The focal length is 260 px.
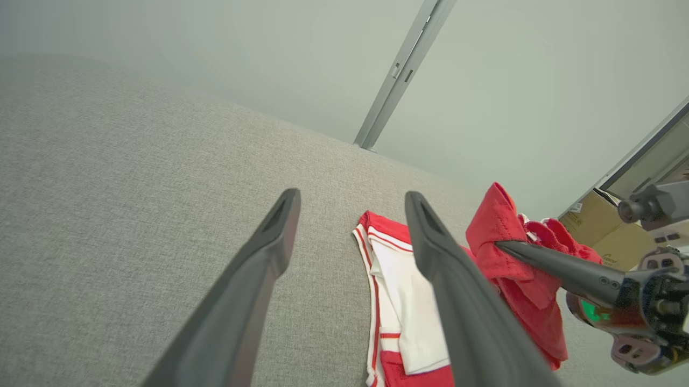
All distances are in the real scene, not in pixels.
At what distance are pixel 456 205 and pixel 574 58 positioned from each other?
24.71 inches

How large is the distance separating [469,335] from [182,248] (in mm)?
193

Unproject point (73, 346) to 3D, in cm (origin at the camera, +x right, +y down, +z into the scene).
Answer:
(-14.2, 8.3, 12.6)

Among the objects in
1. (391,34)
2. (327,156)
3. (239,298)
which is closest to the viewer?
(239,298)

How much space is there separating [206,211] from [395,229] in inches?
7.58

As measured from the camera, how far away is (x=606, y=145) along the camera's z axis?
844mm

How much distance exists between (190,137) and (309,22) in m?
0.43

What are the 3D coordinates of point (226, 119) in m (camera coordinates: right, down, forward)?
(-0.154, -0.089, 0.340)

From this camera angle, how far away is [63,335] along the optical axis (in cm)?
12.7

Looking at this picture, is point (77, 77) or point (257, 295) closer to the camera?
point (257, 295)

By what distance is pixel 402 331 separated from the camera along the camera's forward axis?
212mm

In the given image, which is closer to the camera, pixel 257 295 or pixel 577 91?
pixel 257 295

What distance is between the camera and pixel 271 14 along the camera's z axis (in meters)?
0.54

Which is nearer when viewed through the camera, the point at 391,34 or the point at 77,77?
the point at 77,77

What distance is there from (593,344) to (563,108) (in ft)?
2.34

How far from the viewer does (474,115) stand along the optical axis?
2.452 ft

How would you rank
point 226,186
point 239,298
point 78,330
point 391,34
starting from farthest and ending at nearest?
point 391,34 > point 226,186 > point 78,330 > point 239,298

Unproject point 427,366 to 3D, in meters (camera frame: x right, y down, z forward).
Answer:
(0.063, 0.137, 0.197)

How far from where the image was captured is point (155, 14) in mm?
499

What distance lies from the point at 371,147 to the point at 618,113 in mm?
783

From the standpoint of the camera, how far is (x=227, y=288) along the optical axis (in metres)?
0.07

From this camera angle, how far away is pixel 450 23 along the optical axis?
2.007ft

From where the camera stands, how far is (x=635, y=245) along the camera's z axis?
91.5 cm
